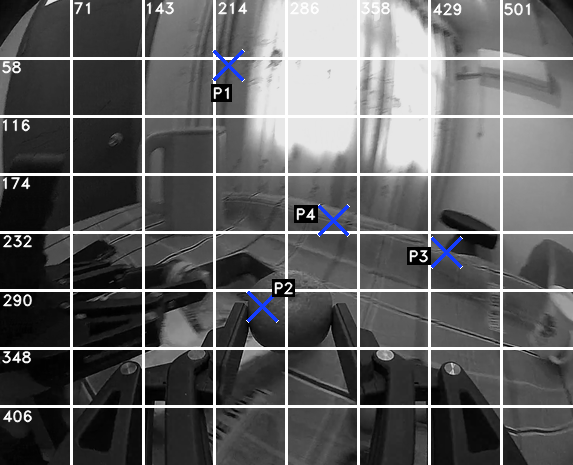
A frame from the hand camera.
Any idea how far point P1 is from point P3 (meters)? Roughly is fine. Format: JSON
{"value_m": 1.10}

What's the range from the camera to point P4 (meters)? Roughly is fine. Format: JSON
{"value_m": 0.45}

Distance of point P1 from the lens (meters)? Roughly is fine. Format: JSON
{"value_m": 0.86}

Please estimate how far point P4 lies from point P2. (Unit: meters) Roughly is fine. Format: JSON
{"value_m": 0.36}

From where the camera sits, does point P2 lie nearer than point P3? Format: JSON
{"value": true}

